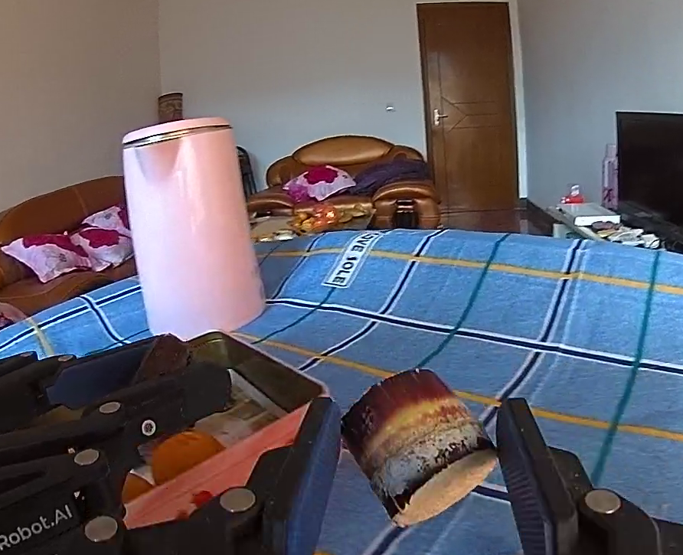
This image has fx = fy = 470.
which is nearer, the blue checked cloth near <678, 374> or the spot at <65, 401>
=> the spot at <65, 401>
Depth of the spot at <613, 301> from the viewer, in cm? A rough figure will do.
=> 34 cm
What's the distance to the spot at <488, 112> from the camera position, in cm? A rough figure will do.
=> 410 cm
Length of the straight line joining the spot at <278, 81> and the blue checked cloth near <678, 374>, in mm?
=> 4411 mm
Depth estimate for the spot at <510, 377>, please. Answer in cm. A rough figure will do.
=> 32 cm
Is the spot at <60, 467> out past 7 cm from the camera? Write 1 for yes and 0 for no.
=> 1
